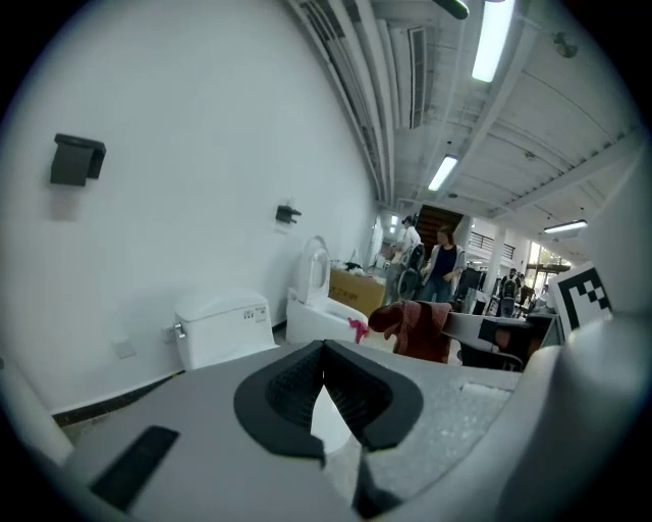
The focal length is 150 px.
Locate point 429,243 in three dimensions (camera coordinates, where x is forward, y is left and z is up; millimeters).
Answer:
(4316, -3285, 618)

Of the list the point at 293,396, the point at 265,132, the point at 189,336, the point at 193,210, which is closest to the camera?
the point at 293,396

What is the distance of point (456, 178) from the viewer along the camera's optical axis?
2317 mm

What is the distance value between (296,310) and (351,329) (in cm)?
46.6

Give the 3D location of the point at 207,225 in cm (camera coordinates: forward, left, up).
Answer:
(64.2, 58.3, 18.2)

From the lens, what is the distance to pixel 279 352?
84 millimetres

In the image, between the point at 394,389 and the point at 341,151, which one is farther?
the point at 341,151

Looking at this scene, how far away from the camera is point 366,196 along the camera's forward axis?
309.2 centimetres

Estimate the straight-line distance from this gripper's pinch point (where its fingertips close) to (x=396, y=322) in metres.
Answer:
0.104

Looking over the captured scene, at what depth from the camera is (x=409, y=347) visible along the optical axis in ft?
0.539

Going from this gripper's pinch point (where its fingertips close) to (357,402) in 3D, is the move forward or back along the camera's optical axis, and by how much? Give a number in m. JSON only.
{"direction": "back", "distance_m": 0.041}

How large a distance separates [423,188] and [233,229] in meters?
4.072

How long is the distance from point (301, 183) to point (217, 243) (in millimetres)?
831

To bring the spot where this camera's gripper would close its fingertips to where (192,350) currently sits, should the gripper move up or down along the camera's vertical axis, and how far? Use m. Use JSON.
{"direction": "down", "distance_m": 0.247}

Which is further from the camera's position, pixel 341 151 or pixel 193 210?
pixel 341 151

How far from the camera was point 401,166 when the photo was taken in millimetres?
2786

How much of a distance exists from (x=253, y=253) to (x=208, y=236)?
1.084ft

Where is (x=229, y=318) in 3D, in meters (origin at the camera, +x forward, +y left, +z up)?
(0.537, 0.380, -0.223)

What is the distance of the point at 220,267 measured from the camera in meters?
0.769

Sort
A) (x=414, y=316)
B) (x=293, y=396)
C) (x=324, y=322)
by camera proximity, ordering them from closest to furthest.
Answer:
(x=293, y=396) < (x=414, y=316) < (x=324, y=322)

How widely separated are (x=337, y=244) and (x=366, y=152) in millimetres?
1605

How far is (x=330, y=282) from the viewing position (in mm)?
1859

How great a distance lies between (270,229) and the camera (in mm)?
1053

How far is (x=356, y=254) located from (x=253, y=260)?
2.640 m

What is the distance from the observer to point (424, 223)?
4.317 m

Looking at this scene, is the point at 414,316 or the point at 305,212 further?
the point at 305,212

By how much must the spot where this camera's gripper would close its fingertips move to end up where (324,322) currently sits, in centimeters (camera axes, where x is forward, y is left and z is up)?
(100.1, 1.5, -39.7)
